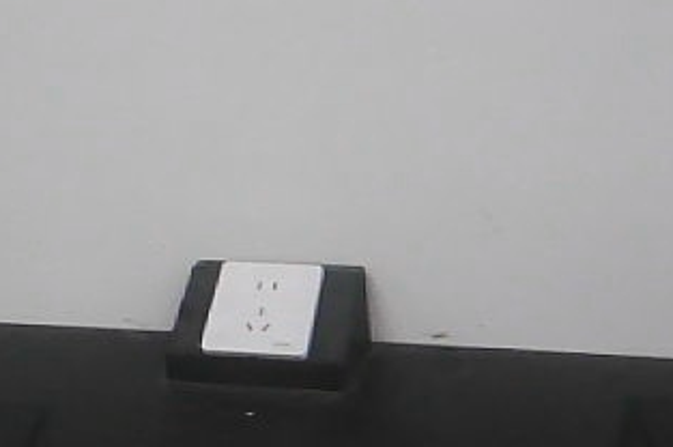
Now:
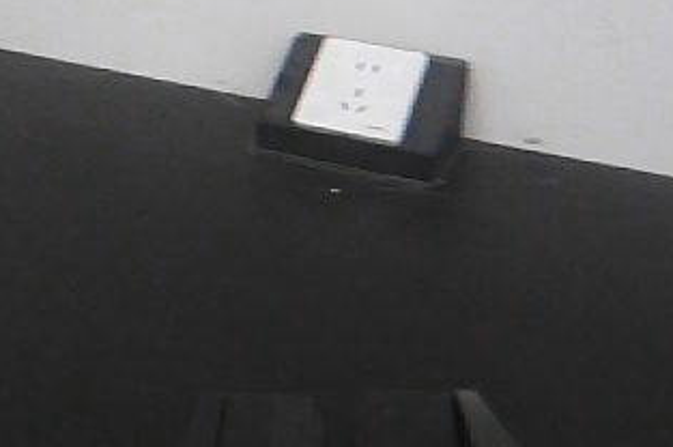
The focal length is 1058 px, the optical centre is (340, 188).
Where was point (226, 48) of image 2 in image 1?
[129, 286]
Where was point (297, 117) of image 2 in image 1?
[206, 344]
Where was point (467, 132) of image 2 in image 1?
[375, 335]
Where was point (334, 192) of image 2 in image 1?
[249, 415]
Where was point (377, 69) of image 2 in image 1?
[276, 286]
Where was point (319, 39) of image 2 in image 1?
[217, 265]
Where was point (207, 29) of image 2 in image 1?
[107, 270]
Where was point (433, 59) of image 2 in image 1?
[327, 269]
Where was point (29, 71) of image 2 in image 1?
out of view
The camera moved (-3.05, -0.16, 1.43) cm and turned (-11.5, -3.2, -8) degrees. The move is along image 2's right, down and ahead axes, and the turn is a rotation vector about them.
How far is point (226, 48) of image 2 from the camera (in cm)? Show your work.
Match in image 1: (129, 286)
Lens distortion: small
Without the rotation = (129, 286) rotated by (11.5, 3.2, 8) degrees = (192, 47)
Disparity in x = 192 − 226 = -34 px
Pixels from centre = 192 − 340 = -148 px
Depth = (focal length × move right − pixels from centre × move ahead) / disparity = (1058 × (-3.05) − (-148) × 1.43) / (-34) = (-3226.9 − (-211.64)) / (-34) = -3015.26 / (-34) = 88.7 cm
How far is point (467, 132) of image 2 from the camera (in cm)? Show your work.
Match in image 1: (375, 335)
Lens distortion: small
Without the rotation = (375, 335) rotated by (11.5, 3.2, 8) degrees = (428, 130)
Disparity in x = 428 − 467 = -39 px
Pixels from centre = 428 − 340 = 88 px
Depth = (focal length × move right − pixels from centre × move ahead) / disparity = (1058 × (-3.05) − 88 × 1.43) / (-39) = (-3226.9 − 125.84) / (-39) = -3352.74 / (-39) = 86.0 cm
